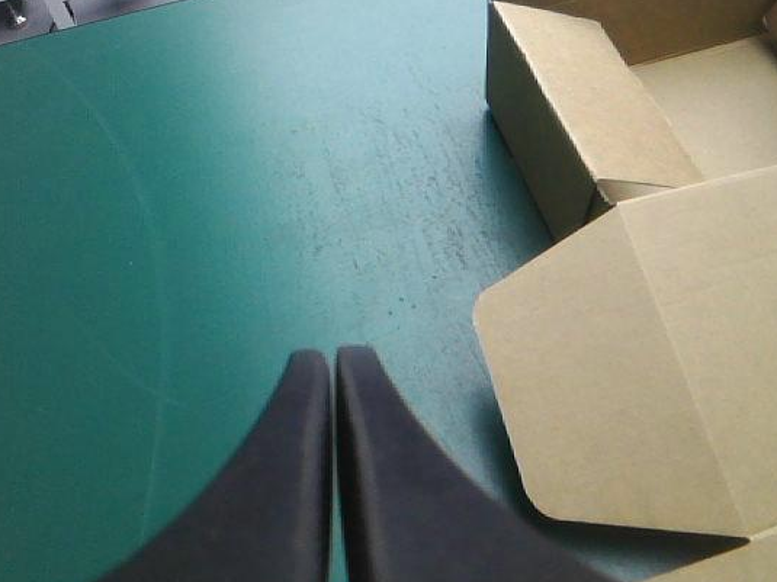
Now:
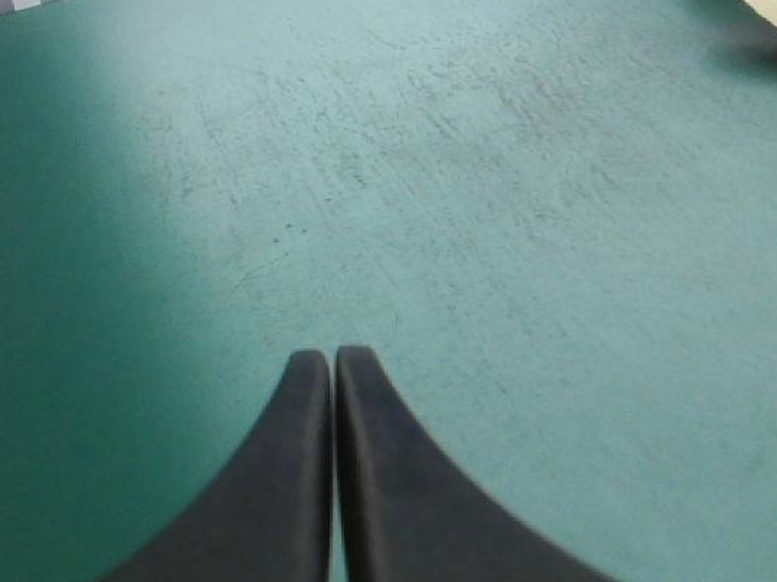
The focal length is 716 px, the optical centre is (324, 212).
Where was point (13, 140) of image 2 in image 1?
[172, 168]
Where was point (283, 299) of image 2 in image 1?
[395, 372]
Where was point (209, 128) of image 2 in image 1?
[336, 181]
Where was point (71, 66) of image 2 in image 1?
[214, 86]
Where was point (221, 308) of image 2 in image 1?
hidden
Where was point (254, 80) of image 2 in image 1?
[375, 129]
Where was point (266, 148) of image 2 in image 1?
[384, 212]
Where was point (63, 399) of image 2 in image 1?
[233, 436]
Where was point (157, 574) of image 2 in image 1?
on the gripper
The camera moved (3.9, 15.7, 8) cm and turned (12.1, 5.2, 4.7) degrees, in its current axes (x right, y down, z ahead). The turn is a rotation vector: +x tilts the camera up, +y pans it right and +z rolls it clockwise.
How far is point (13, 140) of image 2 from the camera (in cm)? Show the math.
Same point in image 1: (172, 168)
Lens distortion: small
Corrected for the turn = (172, 168) rotated by (-12.1, -5.2, -4.7) degrees = (103, 337)
Disparity in y = 337 - 140 = 197 px
Pixels from centre = 337 - 212 = 125 px
Depth = (focal length * move down - pixels from centre * move ahead) / disparity = (716 * 15.7 - 125 * 8) / 197 = (11241.2 - 1000) / 197 = 10241.2 / 197 = 52.0 cm
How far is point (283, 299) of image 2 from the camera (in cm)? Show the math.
Same point in image 1: (395, 372)
Lens distortion: small
Corrected for the turn = (395, 372) rotated by (-12.1, -5.2, -4.7) degrees = (353, 535)
Disparity in y = 535 - 299 = 236 px
Pixels from centre = 535 - 212 = 323 px
Depth = (focal length * move down - pixels from centre * move ahead) / disparity = (716 * 15.7 - 323 * 8) / 236 = (11241.2 - 2584) / 236 = 8657.2 / 236 = 36.7 cm
